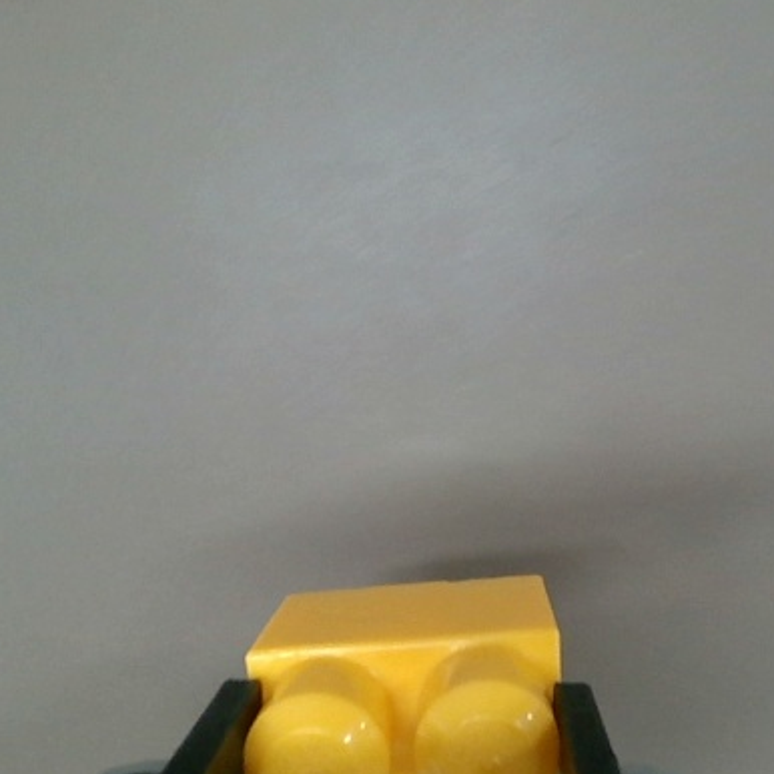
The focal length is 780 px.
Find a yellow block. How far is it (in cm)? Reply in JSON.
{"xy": [398, 682], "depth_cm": 15.7}
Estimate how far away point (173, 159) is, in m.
0.257
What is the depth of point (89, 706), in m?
0.276
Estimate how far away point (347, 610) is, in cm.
17.8
